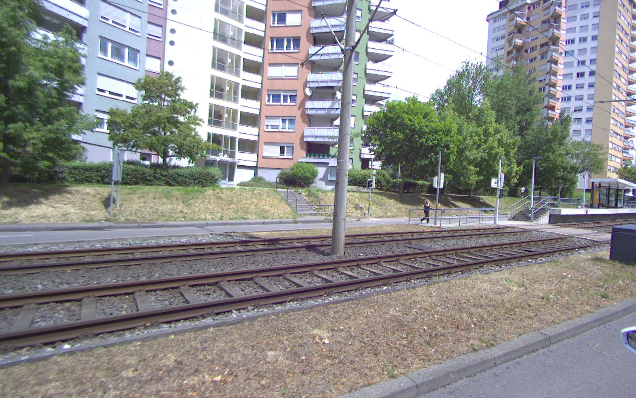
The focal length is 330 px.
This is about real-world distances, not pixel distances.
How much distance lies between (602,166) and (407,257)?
315 feet

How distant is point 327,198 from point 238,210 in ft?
25.0

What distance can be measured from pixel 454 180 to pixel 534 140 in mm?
32919

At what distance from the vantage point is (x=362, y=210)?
24.4 m

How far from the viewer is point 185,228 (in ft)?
43.5

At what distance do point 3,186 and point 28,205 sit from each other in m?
1.84

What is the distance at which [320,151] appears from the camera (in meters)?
36.4

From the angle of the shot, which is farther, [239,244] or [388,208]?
[388,208]

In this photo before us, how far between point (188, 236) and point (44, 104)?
33.8 feet

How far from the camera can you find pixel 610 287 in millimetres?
5303

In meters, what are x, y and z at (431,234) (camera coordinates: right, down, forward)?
(4.30, 1.25, 12.64)

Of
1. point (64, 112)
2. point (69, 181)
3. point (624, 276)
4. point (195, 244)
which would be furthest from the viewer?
point (69, 181)

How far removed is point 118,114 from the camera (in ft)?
67.8

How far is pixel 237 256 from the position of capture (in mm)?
7756

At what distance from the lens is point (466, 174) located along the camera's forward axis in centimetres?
3172

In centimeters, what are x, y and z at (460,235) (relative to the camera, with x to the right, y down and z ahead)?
(579, 134, 1347)

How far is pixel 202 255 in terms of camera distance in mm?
7606

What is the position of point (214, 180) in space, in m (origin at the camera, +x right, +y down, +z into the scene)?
(-8.23, -1.58, 25.42)

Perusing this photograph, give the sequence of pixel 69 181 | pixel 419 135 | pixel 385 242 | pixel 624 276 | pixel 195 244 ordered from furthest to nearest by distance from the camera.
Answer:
1. pixel 419 135
2. pixel 69 181
3. pixel 385 242
4. pixel 195 244
5. pixel 624 276

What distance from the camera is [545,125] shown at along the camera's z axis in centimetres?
5327

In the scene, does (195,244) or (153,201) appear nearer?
(195,244)

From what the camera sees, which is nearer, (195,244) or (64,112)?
(195,244)

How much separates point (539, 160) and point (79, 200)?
56.6m
